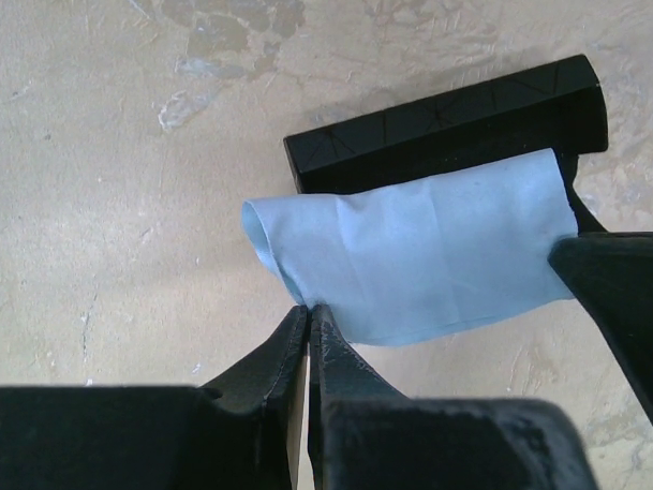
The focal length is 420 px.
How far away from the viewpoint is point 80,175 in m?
0.20

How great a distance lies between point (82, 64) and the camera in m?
0.20

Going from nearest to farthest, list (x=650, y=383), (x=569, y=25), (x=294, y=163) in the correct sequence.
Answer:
(x=650, y=383) → (x=294, y=163) → (x=569, y=25)

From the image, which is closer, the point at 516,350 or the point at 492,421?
the point at 492,421

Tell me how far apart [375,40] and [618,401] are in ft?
0.93

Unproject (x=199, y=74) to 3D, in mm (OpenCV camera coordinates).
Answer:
(-62, -84, 205)

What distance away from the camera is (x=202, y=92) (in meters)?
0.21

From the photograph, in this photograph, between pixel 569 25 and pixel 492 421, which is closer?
pixel 492 421

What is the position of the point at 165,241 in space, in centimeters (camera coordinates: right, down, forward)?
(-8.2, -0.2, 21.5)

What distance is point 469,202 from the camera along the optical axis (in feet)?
0.51

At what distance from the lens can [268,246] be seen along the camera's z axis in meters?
0.15

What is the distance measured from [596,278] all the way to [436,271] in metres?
0.05

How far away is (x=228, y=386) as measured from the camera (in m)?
0.08

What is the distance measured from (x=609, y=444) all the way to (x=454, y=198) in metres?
0.25

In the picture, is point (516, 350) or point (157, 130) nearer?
point (157, 130)

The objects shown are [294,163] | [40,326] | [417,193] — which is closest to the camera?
[417,193]

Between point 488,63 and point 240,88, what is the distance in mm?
136

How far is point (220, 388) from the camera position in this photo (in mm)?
75

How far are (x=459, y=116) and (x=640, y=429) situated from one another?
26.2 cm

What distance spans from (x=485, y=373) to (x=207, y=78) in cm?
23.3

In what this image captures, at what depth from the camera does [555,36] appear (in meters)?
0.23

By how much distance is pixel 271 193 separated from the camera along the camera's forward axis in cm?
22.0

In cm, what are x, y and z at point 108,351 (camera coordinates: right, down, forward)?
(-11.4, 5.5, 21.8)
